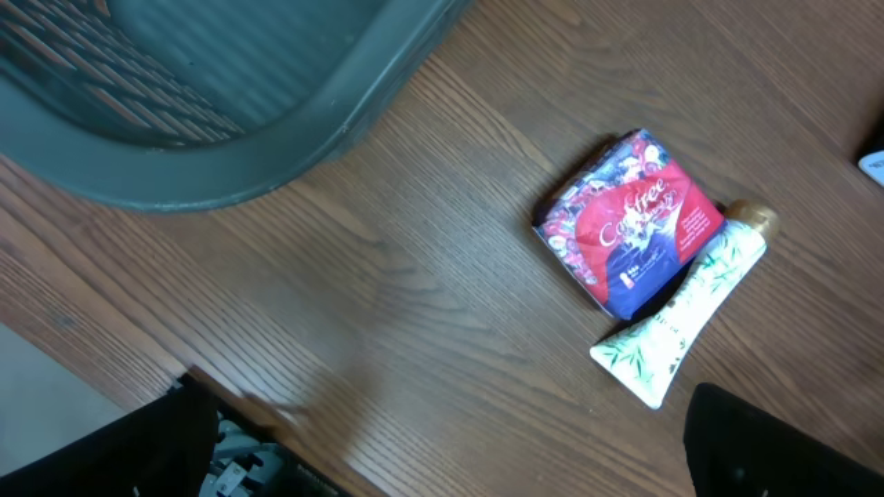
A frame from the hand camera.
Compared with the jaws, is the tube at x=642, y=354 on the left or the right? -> That's right.
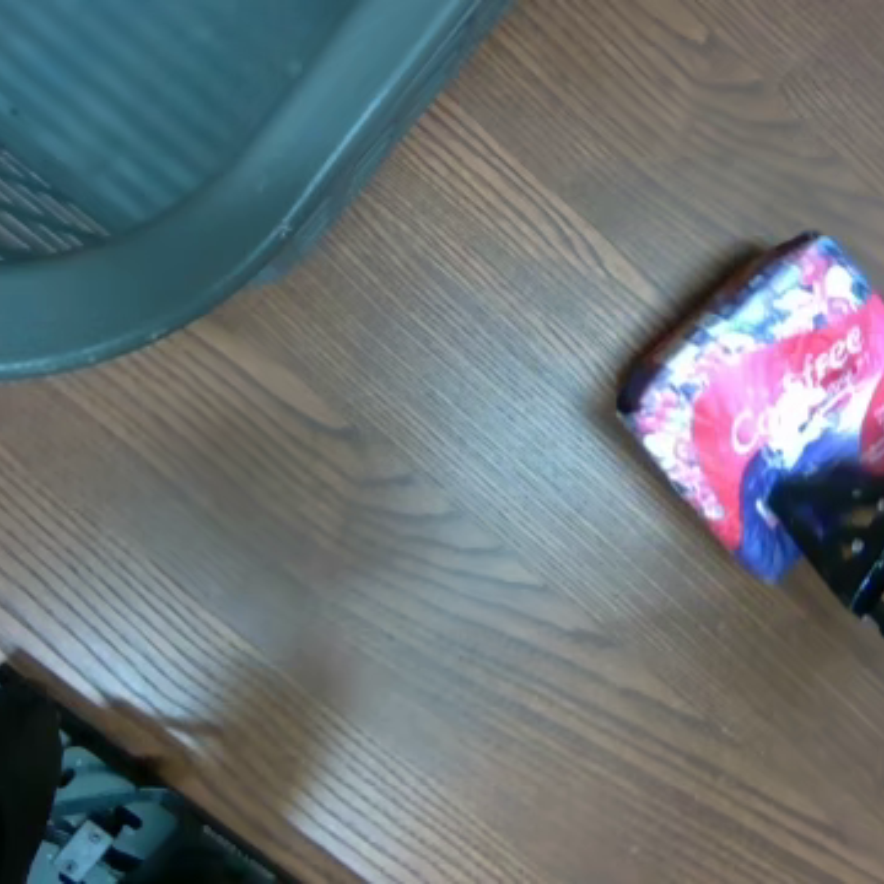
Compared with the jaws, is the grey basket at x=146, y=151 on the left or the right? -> That's left.
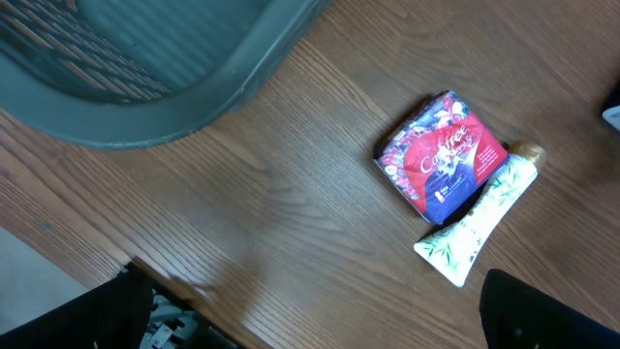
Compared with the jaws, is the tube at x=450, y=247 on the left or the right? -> That's right.
